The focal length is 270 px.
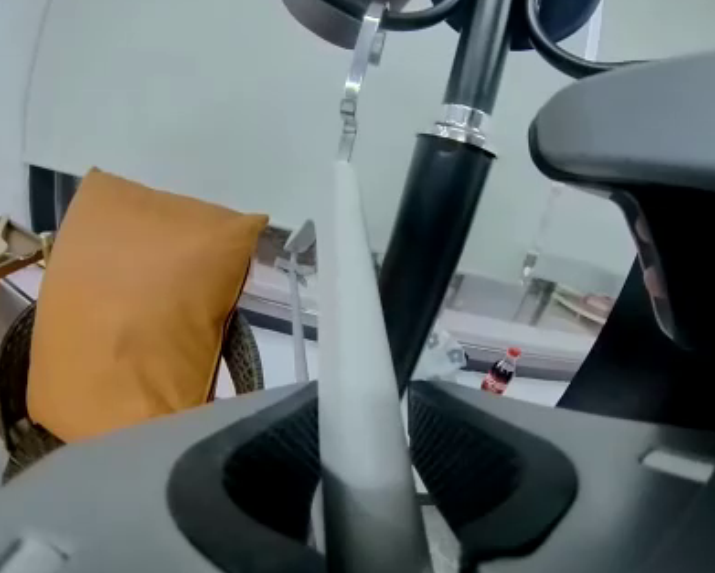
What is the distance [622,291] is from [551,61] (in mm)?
572

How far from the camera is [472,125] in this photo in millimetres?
132

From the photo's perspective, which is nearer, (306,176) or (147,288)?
(147,288)

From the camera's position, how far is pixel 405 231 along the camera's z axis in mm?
165

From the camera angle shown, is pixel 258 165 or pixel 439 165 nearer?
pixel 439 165

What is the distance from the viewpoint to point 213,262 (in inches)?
16.46

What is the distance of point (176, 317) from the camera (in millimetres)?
393

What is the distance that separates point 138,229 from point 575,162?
1.789ft

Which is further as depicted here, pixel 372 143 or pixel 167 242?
pixel 372 143

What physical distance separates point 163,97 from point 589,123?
82.7cm

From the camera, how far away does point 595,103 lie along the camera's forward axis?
4.8 cm

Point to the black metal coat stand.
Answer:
[450,130]

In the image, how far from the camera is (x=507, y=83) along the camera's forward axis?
46.7cm

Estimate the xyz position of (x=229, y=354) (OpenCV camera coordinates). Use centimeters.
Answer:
(-23.0, 12.5, 47.8)

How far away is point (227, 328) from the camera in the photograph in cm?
46.1

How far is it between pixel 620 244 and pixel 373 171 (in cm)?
77.0

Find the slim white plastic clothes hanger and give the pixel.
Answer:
[352, 390]

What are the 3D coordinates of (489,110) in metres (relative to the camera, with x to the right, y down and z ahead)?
(0.077, -0.102, 0.132)

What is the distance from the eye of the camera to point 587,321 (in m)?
1.394
